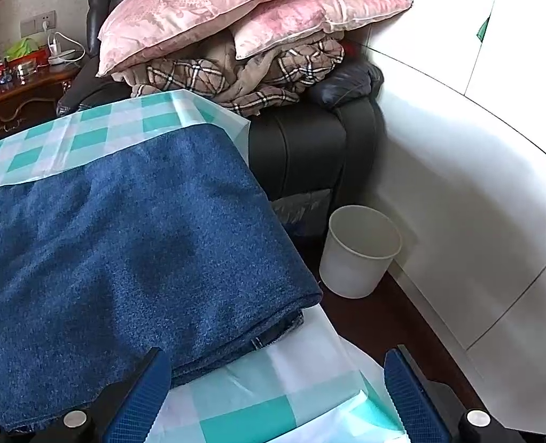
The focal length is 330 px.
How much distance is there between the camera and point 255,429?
0.165 metres

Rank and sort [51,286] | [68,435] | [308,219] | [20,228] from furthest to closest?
[308,219] > [20,228] > [51,286] > [68,435]

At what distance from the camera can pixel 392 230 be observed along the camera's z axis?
0.972 meters

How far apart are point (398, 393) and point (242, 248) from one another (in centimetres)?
13.4

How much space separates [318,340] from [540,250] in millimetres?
662

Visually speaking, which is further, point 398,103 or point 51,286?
point 398,103

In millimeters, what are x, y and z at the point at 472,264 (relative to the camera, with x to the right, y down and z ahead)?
(525, 99, 755)

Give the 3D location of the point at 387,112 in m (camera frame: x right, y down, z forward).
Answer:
(0.342, -0.341, 0.933)

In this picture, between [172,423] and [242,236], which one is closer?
[172,423]

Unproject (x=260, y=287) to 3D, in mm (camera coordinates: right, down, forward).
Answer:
(-7, 37, 183)

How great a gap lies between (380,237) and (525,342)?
1.786ft

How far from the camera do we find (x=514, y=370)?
2.081 ft

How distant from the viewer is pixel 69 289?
0.615ft

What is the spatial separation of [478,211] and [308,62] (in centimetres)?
56.9

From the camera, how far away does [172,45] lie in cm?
65.1

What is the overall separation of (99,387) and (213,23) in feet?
2.458

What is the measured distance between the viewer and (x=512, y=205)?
61.7 centimetres

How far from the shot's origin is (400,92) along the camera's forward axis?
86.0 centimetres

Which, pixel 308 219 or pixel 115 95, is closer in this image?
pixel 115 95

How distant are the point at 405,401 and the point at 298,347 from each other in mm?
130

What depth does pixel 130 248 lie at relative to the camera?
212 mm

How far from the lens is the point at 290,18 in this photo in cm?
71.0

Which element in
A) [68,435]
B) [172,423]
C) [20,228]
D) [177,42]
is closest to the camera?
[68,435]
